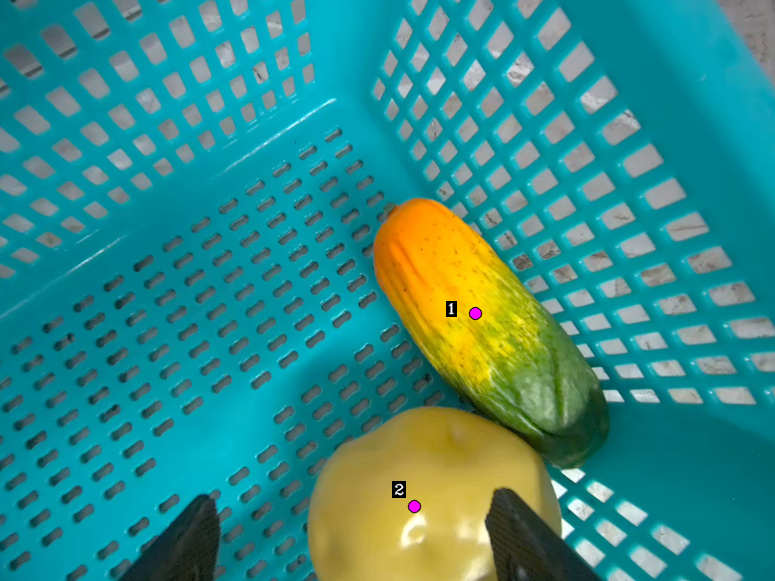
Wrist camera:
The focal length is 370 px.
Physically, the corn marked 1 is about 12 cm in length.
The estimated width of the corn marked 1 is 5 cm.
